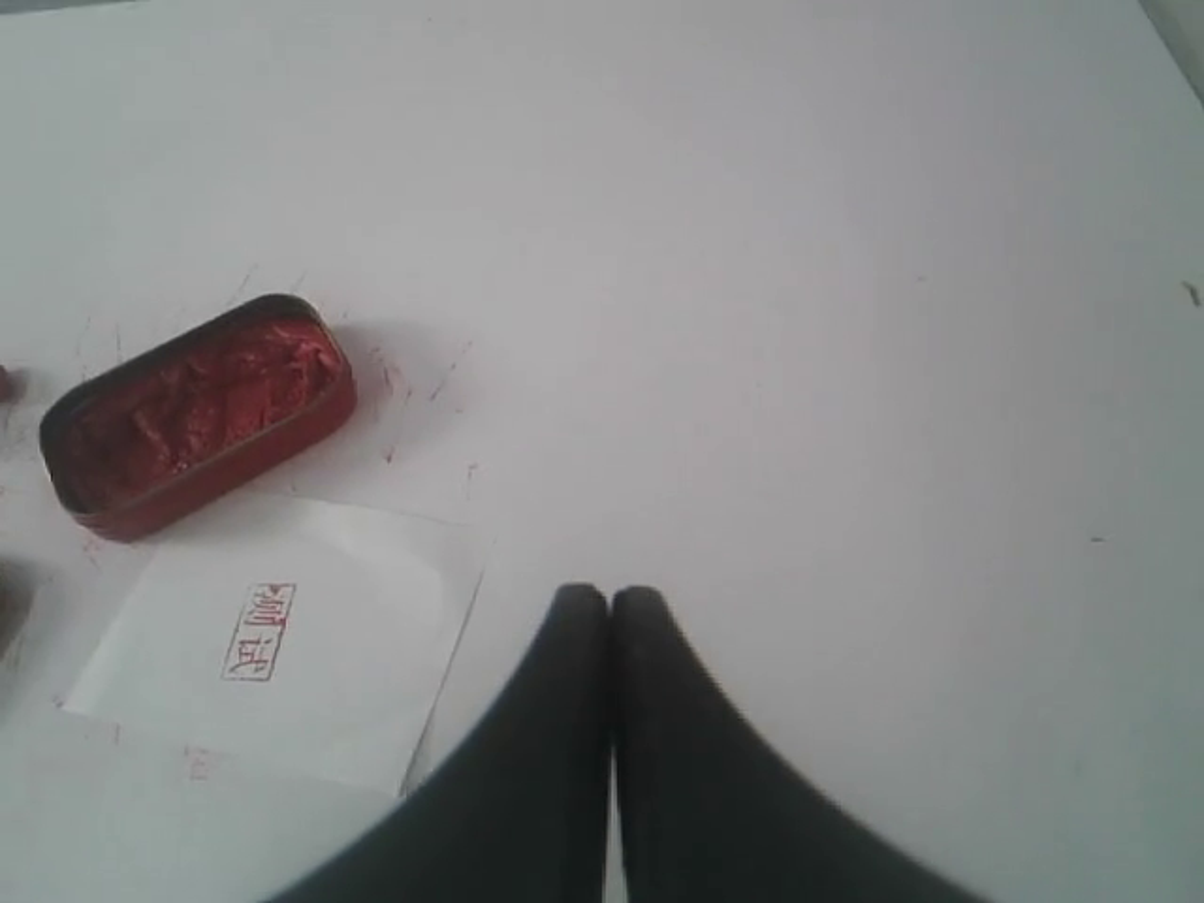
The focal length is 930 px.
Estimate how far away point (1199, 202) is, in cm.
43.3
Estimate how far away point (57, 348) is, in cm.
47.2
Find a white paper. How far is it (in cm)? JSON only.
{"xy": [286, 631], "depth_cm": 36.2}
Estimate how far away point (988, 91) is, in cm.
49.9
